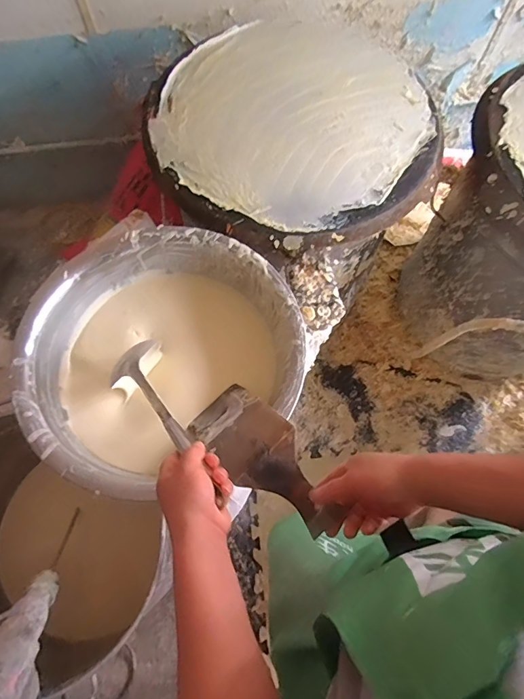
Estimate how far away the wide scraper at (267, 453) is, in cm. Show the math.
Edges: (213, 401), (334, 535)
True size: about 26.5 cm
Size in pixels = sqrt((334 - 213)^2 + (535 - 401)^2) = 181 px
Focal length: about 420 px
Distance = focal length * true size / size in pixels = 420 * 26.5 / 181 = 61.5 cm
